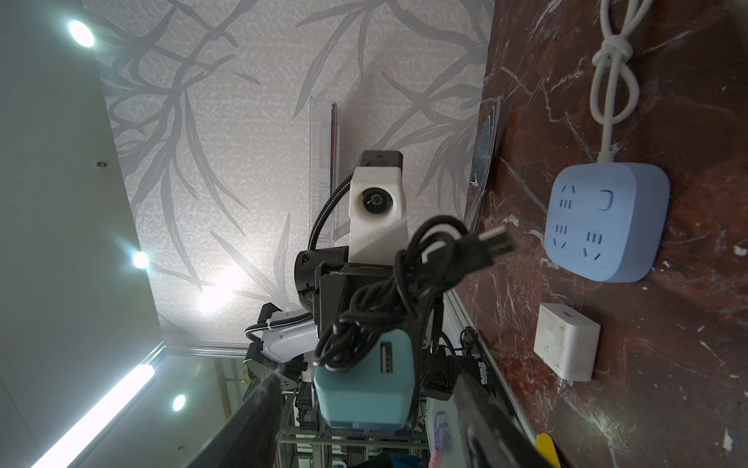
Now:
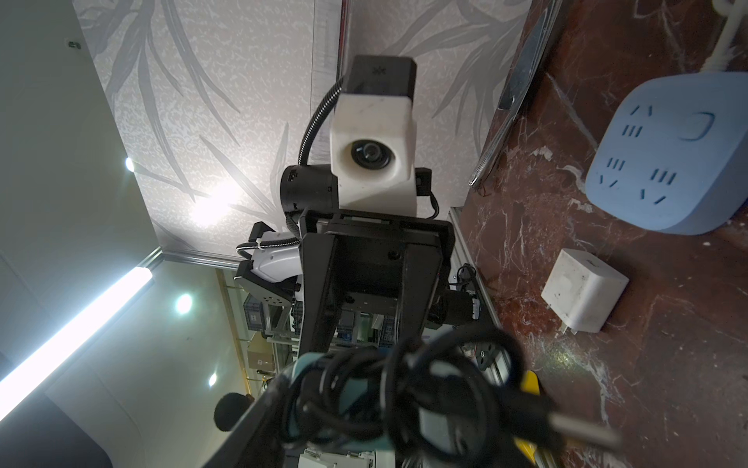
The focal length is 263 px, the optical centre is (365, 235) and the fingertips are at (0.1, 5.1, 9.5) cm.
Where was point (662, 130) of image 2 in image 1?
[583, 203]
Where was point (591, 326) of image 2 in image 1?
[582, 375]
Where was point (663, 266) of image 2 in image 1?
[621, 311]
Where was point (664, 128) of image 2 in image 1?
[584, 201]
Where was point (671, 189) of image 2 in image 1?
[602, 247]
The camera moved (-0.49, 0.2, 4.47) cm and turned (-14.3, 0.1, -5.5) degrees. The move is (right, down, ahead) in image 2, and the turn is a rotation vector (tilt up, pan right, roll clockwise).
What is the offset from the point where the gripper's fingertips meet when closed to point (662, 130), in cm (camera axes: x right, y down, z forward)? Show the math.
Match in image 1: (583, 203)
Lens distortion: small
Corrected for the turn = (583, 203) rotated by (14.3, -0.1, 5.5) degrees = (599, 156)
Parallax in x = 599 − 662 = -63 px
Pixels from centre = 599 − 365 = 234 px
Depth = (focal length × move right − pixels from centre × move ahead) ÷ parallax = (263 × (-0.49) − 234 × 4.47) ÷ (-63) = (-128.87 − 1045.98) ÷ (-63) = -1174.85 ÷ (-63) = 18.6 cm
Right of the camera ≈ 21.1 cm
Down from the camera ≈ -7.0 cm
Offset = (right, down, depth) − fingertips = (21.1, -7.0, 18.6) − (0.1, 5.1, 9.5) = (21.0, -12.1, 9.1) cm
Is that point where the fingertips would close? no
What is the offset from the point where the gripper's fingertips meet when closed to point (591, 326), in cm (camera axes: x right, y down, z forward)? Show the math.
Match in image 1: (582, 375)
Lens distortion: small, but non-square pixels can throw off triangulation
Depth ≈ 24.8 cm
Right of the camera ≈ 21.4 cm
Down from the camera ≈ 8.0 cm
Offset = (right, down, depth) − fingertips = (21.4, 8.0, 24.8) − (0.1, 5.1, 9.5) = (21.3, 2.9, 15.3) cm
Is that point where the fingertips would close? no
